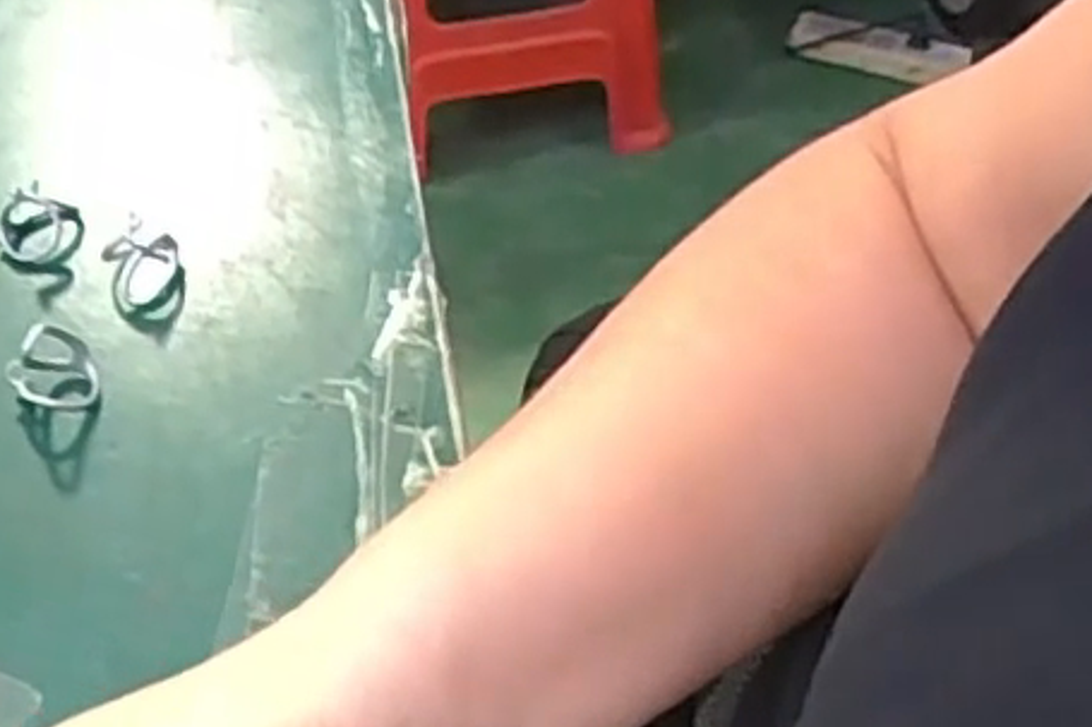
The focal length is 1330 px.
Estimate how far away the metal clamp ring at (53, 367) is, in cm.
39.1
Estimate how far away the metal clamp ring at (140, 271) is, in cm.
42.8
